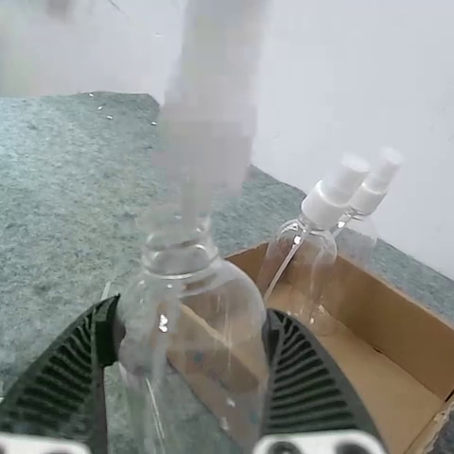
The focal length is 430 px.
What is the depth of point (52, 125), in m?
0.571
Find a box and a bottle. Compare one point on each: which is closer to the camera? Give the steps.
Box: at (410, 364), depth ≈ 31.2 cm
Bottle: at (193, 311), depth ≈ 12.2 cm
Compare the depths: 12.2 < 31.2
Answer: bottle
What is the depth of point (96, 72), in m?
0.842
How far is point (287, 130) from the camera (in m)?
0.553
